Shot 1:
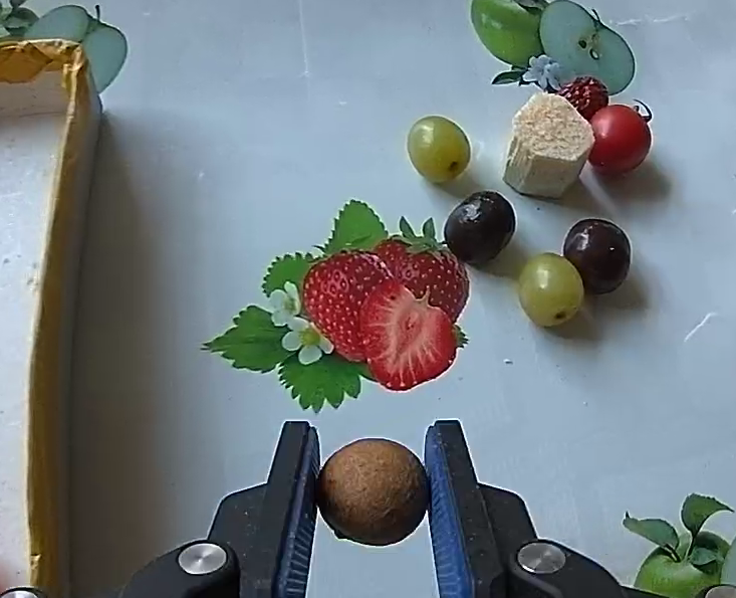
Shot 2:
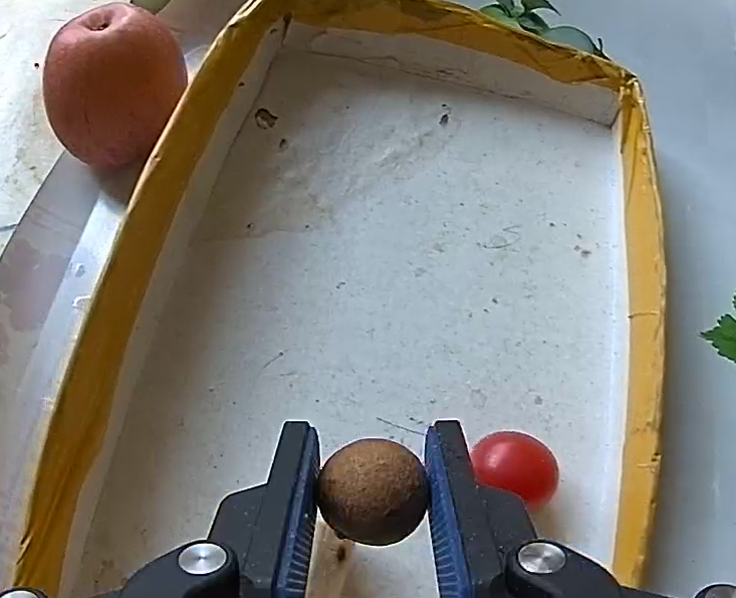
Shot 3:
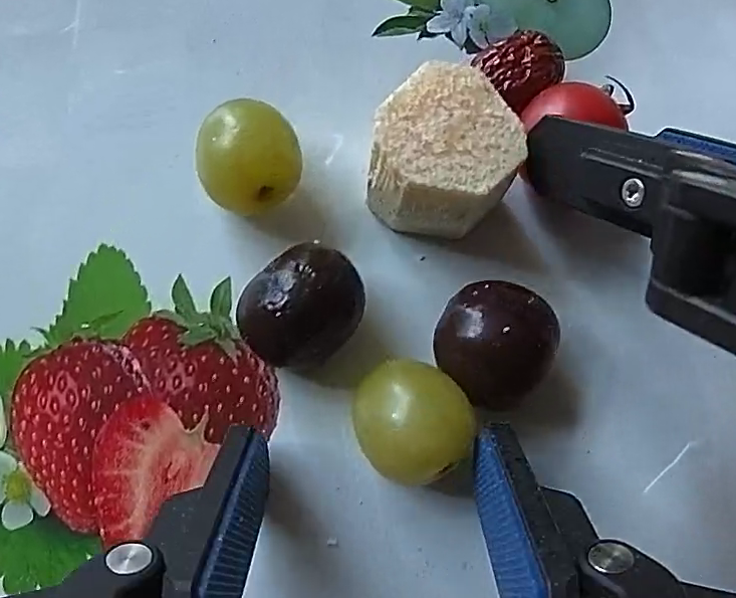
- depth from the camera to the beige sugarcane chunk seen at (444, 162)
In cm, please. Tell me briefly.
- It's 12.4 cm away.
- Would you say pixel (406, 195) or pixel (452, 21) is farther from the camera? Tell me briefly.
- Probably pixel (452, 21).
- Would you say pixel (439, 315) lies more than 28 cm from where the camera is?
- No
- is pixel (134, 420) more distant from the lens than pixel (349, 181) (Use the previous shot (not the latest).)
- No
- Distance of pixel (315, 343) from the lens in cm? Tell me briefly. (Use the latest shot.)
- Around 12.5 cm.
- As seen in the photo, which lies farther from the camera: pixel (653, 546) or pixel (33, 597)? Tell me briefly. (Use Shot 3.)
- Pixel (653, 546) lies farther out.
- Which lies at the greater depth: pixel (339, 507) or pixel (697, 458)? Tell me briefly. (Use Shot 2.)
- Pixel (697, 458) is deeper.
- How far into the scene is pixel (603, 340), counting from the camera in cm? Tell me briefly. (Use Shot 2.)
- Maybe 24.5 cm.
